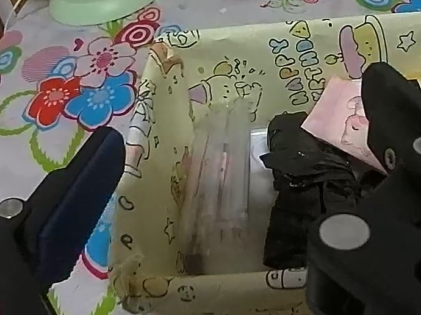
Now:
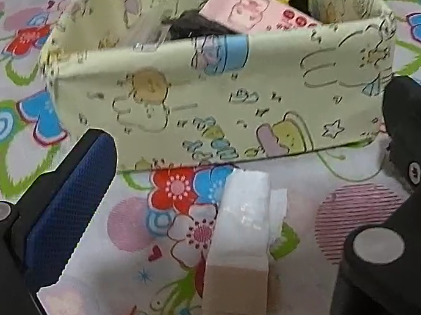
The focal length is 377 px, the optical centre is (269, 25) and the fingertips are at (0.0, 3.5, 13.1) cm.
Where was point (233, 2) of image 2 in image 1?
[346, 112]
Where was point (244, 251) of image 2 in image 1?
out of view
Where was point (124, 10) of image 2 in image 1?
[189, 101]
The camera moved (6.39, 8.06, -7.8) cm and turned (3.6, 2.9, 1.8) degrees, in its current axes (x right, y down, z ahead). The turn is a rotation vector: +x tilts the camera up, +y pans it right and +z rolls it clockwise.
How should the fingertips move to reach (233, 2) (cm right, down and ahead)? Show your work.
Match in image 1: (346, 112)
Lens distortion: small
With the camera's turn undone = (346, 112) rotated by (-3.6, -2.9, -1.8) degrees = (330, 134)
Disparity in y = 134 - 2 = 132 px
Pixels from centre = 134 - 25 = 109 px
Depth = (focal length * move down - pixels from centre * move ahead) / disparity = (377 * 8.06 - 109 * (-7.8)) / 132 = (3038.62 - (-850.2)) / 132 = 3888.82 / 132 = 29.5 cm
Right of the camera = (x - centre x) * depth / focal length = (233 - 269) * 29.5 / 377 = -2.8 cm
Down from the camera = (y - centre y) * depth / focal length = (2 - 25) * 29.5 / 377 = -1.8 cm
Offset = (right, down, depth) - fingertips = (-2.8, -1.8, 29.5) - (0.0, 3.5, 13.1) = (-2.8, -5.3, 16.4) cm
Is that point where the fingertips would close? no
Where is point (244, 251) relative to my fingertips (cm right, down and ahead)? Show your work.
Match in image 1: out of view, so can't triangulate
Estimated depth: about 16.8 cm
Right of the camera: about -1.3 cm
Down from the camera: about 11.6 cm
Offset = (right, down, depth) - fingertips = (-1.3, 11.6, 16.8) - (0.0, 3.5, 13.1) = (-1.3, 8.1, 3.7) cm
Is that point where the fingertips would close? no
